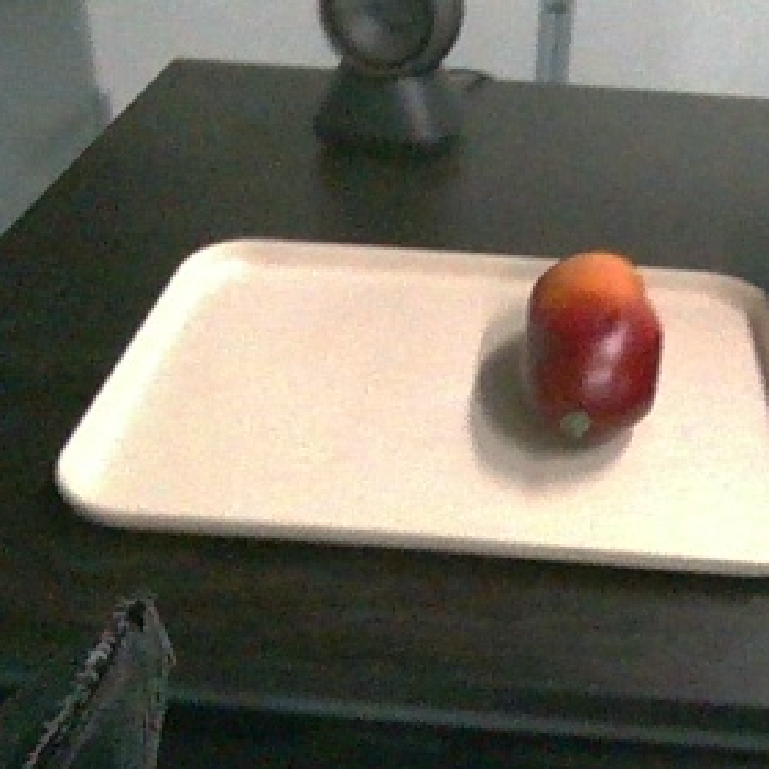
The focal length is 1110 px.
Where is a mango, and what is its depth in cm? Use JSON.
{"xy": [591, 341], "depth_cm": 44.6}
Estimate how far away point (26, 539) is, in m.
0.41
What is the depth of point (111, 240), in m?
0.61
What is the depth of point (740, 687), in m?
0.37
